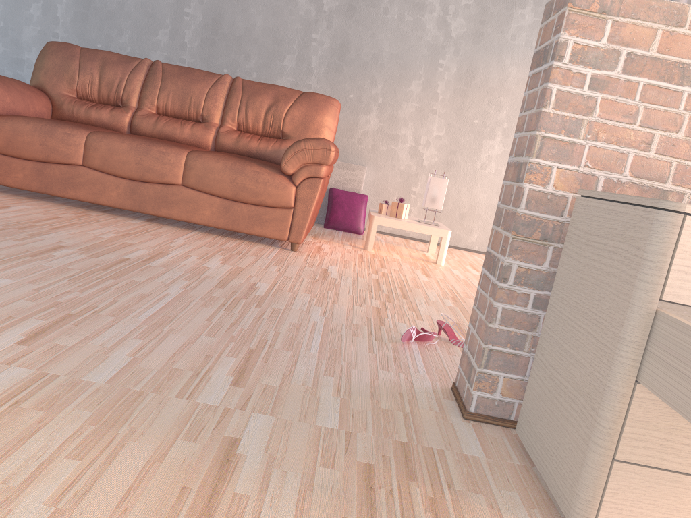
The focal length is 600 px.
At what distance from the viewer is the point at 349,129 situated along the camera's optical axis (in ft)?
16.3

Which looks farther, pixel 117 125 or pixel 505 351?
pixel 117 125

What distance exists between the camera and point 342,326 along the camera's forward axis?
2.11 metres

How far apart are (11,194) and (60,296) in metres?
1.97

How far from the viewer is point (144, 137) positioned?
3437 millimetres

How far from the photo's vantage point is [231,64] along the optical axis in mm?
4902

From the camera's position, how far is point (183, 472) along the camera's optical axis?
3.38 ft

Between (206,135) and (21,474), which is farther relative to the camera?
(206,135)

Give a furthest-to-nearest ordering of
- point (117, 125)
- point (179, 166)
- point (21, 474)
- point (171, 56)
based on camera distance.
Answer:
point (171, 56), point (117, 125), point (179, 166), point (21, 474)

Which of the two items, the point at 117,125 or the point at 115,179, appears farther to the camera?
the point at 117,125

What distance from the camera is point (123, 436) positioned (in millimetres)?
1107

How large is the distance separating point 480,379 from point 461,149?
12.3 feet

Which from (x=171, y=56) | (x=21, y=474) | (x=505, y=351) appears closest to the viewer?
(x=21, y=474)

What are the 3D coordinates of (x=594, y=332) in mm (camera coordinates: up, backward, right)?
(-139, -1127, 468)

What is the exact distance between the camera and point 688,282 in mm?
977

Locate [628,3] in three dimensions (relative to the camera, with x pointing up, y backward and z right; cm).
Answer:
(57, -134, 63)

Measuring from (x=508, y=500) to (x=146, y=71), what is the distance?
373 cm

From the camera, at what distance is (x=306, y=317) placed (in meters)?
2.13

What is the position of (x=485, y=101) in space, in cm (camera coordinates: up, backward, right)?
(129, -491, 115)

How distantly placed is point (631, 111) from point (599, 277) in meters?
0.47

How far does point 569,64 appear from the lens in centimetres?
136

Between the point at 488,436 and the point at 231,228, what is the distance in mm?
2255

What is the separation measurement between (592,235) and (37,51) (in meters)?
5.06
